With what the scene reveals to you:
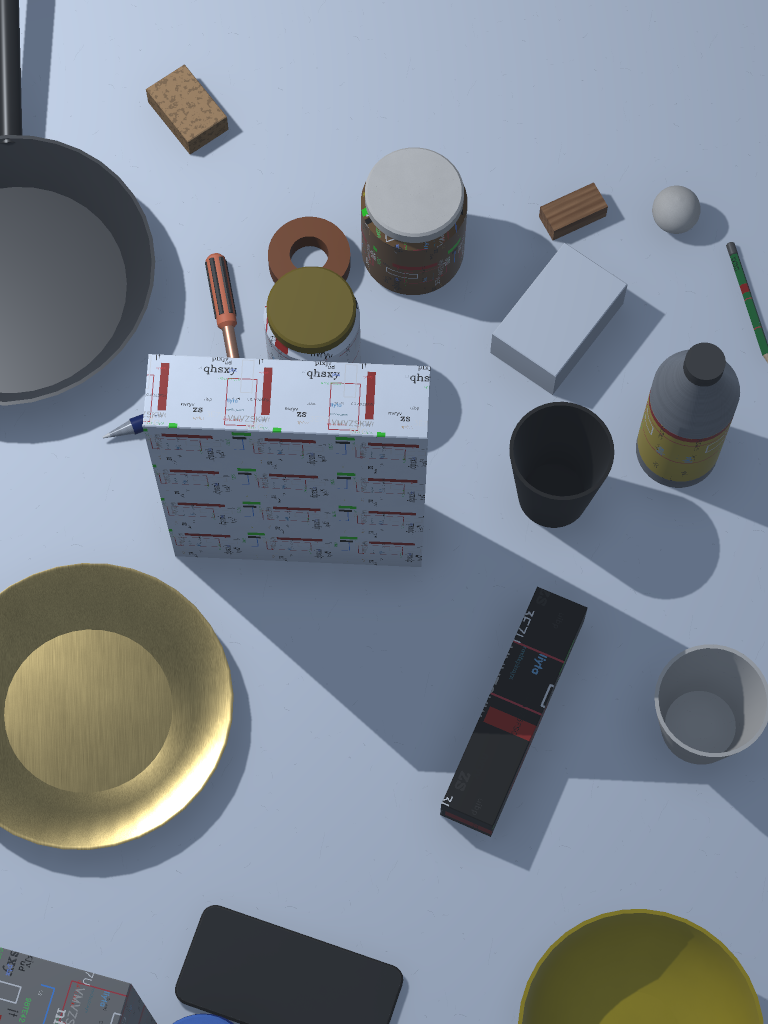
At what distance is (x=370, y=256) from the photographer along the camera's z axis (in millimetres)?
1995

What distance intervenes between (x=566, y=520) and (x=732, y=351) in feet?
0.690

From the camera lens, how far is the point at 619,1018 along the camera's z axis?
6.010 feet

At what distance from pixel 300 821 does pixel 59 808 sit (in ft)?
0.604

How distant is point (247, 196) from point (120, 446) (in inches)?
9.62

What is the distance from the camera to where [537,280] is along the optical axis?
199.0 centimetres

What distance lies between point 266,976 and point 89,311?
565 millimetres

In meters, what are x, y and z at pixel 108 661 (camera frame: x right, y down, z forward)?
(-0.215, 0.117, 1.922)

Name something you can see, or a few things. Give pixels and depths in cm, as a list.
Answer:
- box (290, 458): 173.1 cm

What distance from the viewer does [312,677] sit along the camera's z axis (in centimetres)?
192.2

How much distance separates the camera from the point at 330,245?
2.023 m

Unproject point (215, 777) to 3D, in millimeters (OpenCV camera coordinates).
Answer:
(-130, 205, 1896)

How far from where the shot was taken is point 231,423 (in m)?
1.685

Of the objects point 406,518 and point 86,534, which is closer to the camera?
point 406,518

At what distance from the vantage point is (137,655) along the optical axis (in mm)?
1924

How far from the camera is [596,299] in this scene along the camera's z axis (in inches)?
78.14
